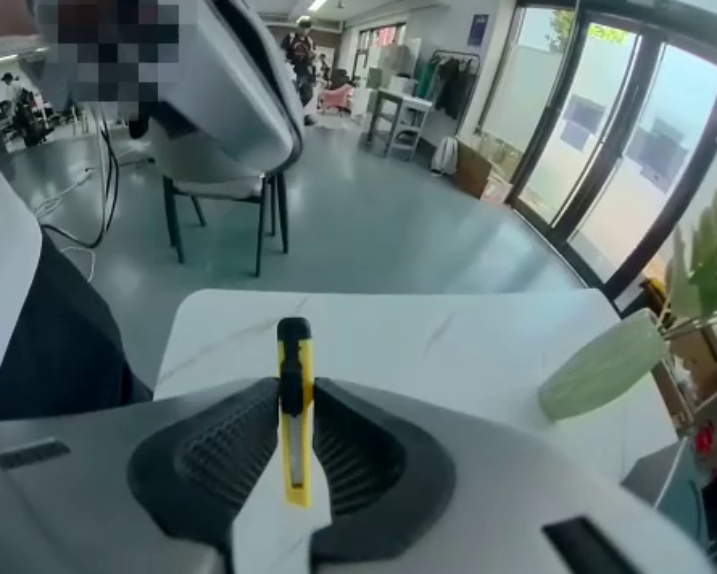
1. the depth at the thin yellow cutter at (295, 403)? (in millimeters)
108 millimeters.
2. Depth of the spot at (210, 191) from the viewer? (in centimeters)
83.2 centimeters.
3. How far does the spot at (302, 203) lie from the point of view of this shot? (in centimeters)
175.0 centimeters.
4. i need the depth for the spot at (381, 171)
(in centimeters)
257.2 centimeters.
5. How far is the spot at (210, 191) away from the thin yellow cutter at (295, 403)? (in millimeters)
1033 millimeters.
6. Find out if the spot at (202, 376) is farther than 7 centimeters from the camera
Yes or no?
Yes.
